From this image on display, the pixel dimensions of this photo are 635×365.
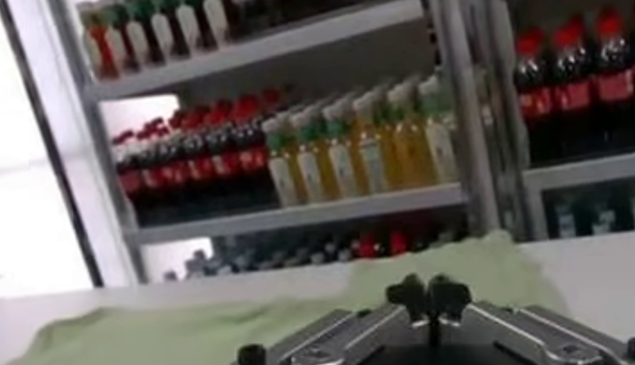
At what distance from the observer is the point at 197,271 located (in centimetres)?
159.1

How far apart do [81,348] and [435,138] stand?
0.718m

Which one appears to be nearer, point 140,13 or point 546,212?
point 546,212

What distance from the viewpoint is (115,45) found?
145.4 cm

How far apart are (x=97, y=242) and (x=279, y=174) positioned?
149.9 centimetres

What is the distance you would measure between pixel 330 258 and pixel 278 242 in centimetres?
22.9

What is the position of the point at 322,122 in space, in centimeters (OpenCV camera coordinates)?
(1.5, -12.8, 127.8)

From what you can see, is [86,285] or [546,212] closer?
[546,212]

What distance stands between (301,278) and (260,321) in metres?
0.114

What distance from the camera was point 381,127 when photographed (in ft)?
3.887

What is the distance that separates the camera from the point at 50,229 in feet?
8.908

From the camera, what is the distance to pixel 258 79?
1.638 m

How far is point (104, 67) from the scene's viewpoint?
149.2cm

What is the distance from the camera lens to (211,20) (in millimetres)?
1315

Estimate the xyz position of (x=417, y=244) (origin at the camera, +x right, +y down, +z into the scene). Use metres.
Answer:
(0.215, 0.132, 1.257)

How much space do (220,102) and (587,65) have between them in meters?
0.916

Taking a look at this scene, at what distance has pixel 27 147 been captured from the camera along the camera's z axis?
2638 mm

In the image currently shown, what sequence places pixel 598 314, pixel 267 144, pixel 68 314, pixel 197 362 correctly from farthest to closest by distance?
pixel 267 144 > pixel 68 314 > pixel 197 362 > pixel 598 314

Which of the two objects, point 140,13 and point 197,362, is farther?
point 140,13

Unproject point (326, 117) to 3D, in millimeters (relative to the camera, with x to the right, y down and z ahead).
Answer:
(21, -134, 1227)

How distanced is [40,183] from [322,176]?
1.820 m

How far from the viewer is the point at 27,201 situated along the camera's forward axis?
2727 millimetres

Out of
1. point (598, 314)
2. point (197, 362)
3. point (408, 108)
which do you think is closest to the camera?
point (598, 314)
